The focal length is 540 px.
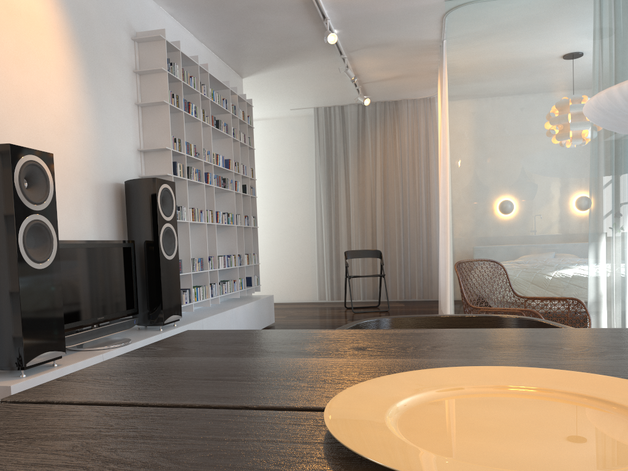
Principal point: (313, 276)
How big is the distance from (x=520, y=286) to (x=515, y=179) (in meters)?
0.86

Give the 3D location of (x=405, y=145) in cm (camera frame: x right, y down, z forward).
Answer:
(124, -177, 737)

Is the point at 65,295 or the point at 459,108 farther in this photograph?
the point at 459,108

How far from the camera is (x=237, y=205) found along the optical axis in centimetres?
543

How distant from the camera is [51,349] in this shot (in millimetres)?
2497

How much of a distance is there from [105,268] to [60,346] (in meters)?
0.71

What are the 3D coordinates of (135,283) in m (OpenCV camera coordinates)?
(-1.14, 0.04, 3.47)

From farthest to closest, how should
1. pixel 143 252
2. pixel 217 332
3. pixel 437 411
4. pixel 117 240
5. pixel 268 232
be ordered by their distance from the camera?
1. pixel 268 232
2. pixel 143 252
3. pixel 117 240
4. pixel 217 332
5. pixel 437 411

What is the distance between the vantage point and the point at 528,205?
4351 millimetres

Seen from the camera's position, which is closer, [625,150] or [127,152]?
[127,152]

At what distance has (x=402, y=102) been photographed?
7357mm

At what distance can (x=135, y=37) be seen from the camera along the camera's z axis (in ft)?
12.9

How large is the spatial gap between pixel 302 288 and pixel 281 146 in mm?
2152

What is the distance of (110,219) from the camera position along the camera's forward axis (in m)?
3.56

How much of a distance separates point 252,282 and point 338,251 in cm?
223

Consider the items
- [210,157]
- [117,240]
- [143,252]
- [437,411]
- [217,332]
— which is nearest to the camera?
[437,411]

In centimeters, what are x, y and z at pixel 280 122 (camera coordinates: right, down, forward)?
(-50, -229, 808)

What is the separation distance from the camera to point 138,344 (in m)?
3.19

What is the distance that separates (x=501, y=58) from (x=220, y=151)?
2608 millimetres

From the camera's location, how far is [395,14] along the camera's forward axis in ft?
15.1

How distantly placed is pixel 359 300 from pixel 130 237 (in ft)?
15.9

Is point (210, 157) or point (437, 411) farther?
point (210, 157)

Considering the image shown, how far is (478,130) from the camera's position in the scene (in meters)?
4.40
